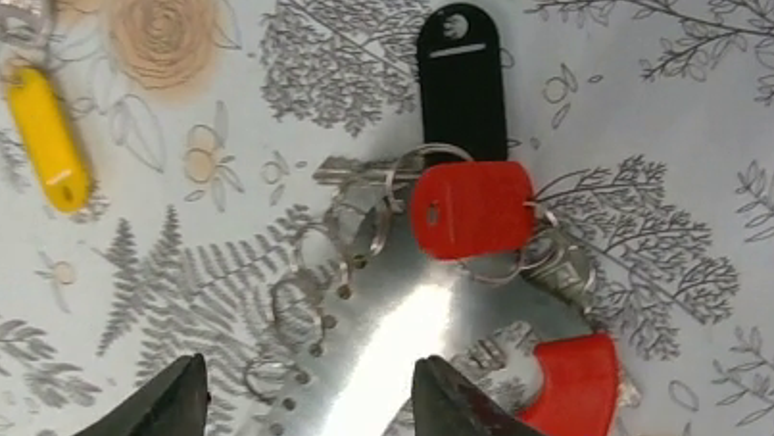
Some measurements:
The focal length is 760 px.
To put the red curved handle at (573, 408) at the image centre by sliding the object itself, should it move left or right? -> left
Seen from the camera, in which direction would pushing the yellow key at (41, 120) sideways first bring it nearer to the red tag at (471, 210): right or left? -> right
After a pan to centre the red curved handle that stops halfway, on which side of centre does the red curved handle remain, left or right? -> right
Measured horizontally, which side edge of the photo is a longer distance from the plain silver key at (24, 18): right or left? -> right
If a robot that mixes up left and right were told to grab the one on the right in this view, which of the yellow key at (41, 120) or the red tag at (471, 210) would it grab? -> the yellow key
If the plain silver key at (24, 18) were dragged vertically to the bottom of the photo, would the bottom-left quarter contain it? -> yes
